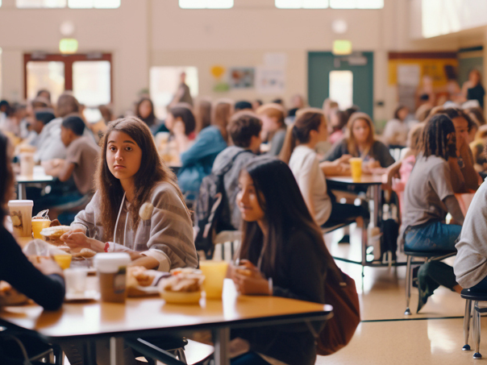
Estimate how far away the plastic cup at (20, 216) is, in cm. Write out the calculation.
Edge pixels: (20, 199), (20, 237)
True span ≈ 17.1 cm
Span in the image = 237 - 199 = 38 px
Focal length ≈ 710 px
Depth = focal length · true span / span in the image = 710 · 17.1 / 38 = 319.5 cm
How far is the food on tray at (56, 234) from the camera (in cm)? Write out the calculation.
Edge pixels: (40, 233), (70, 229)
True span ≈ 13.1 cm
Span in the image = √((70 - 40)² + (233 - 229)²) = 30 px
Depth = focal length · true span / span in the image = 710 · 13.1 / 30 = 310.0 cm
